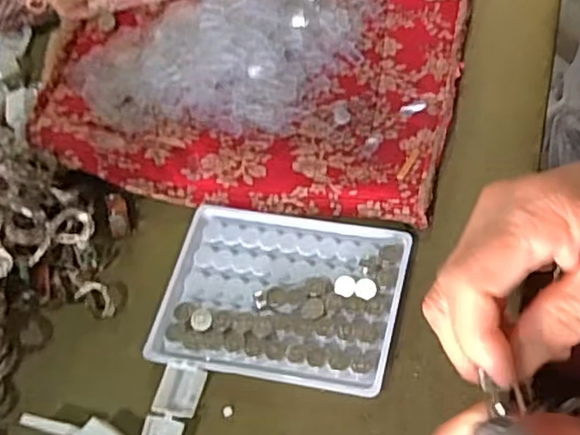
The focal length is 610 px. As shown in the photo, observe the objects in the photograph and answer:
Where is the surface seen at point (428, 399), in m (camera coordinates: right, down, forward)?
(0.072, 0.095, 0.307)

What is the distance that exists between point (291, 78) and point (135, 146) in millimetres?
104

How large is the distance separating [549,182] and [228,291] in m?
0.21

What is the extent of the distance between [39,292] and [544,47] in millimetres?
346

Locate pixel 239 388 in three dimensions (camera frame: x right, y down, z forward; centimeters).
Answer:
(-2.4, 9.0, 33.3)

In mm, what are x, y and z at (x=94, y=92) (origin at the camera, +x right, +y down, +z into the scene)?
(-118, -79, 446)

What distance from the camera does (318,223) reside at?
0.36 metres

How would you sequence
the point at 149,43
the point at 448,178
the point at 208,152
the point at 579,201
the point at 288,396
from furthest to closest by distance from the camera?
the point at 149,43 > the point at 208,152 > the point at 448,178 > the point at 288,396 > the point at 579,201

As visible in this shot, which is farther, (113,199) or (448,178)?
(113,199)

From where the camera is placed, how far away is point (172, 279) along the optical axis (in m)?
0.38

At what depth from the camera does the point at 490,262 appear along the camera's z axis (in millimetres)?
198

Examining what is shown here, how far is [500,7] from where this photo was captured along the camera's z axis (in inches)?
16.21

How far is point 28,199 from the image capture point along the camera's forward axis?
1.235 feet

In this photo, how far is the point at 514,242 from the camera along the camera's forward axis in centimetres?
19.7

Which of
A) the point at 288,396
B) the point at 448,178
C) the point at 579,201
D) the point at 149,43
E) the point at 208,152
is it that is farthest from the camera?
the point at 149,43

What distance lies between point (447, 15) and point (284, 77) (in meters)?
0.12

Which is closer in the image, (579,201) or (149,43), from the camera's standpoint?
(579,201)

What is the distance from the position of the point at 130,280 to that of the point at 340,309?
129 millimetres

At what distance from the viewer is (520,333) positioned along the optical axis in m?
0.21

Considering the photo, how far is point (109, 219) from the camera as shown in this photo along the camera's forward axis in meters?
0.40

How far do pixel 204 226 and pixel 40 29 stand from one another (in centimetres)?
21.1

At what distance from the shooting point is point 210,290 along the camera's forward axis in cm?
36.5
